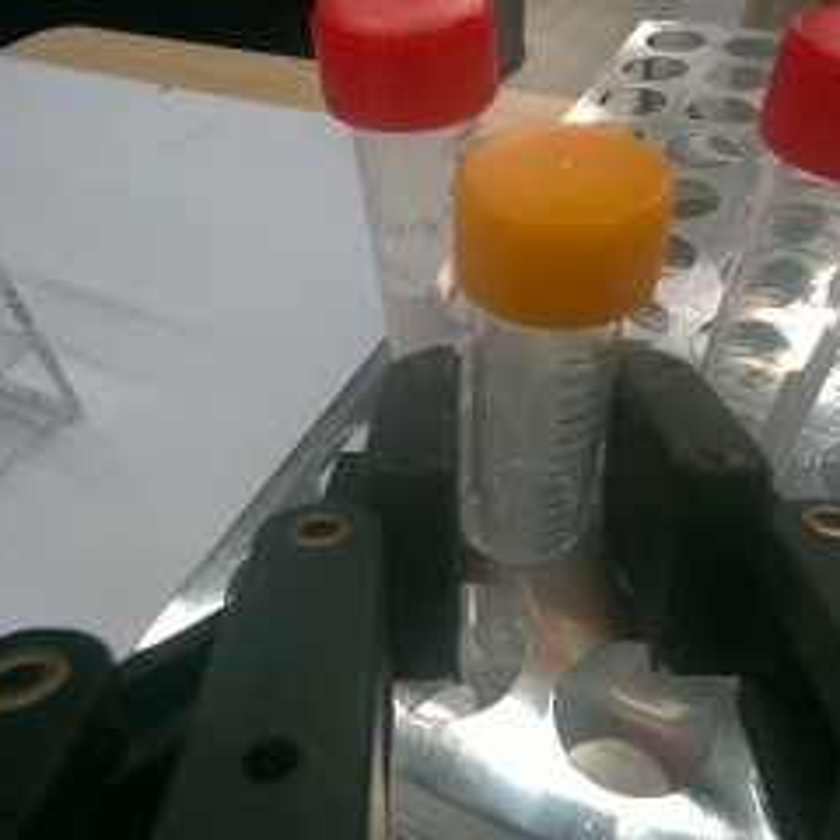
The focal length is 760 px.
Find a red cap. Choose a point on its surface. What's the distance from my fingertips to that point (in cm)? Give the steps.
Where the fingertips would meet: at (539, 464), depth ≈ 11.2 cm
Red cap: at (404, 50), depth ≈ 8.2 cm
Forward = object depth - fingertip depth = 8.2 - 11.2 = -3.0 cm
Right of the fingertips ≈ -1.7 cm
Down from the fingertips ≈ -4.6 cm
Straight-line distance = √(forward² + right² + down²) = √((-3.0)² + (-1.7)² + (-4.6)²) = 5.7 cm
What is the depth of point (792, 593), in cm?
6.1
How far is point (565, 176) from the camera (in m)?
0.065
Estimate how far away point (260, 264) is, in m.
0.288
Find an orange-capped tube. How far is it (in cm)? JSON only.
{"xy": [565, 187], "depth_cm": 6.4}
